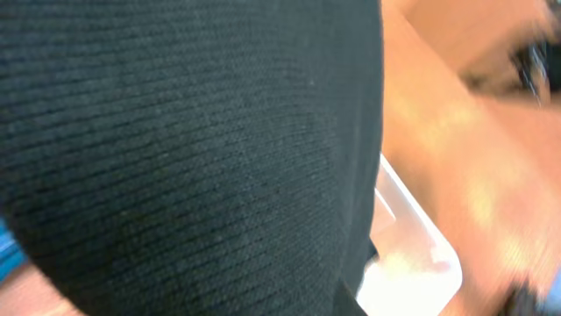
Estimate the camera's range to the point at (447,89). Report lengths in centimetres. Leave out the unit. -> 84.6
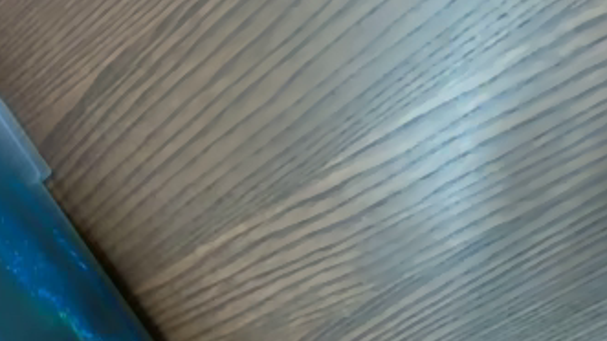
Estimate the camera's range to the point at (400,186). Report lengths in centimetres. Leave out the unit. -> 30.2
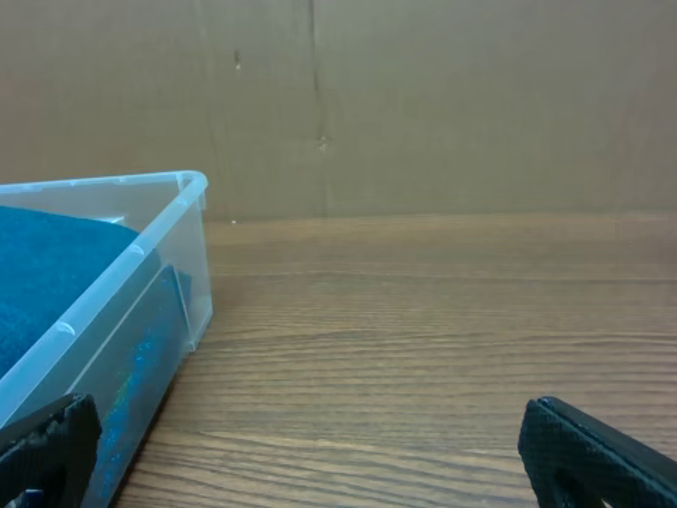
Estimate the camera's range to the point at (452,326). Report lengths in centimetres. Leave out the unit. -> 40.6
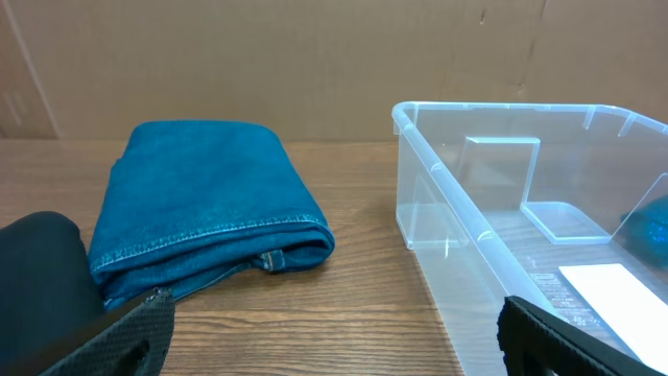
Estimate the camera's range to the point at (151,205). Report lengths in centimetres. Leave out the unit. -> 33.2
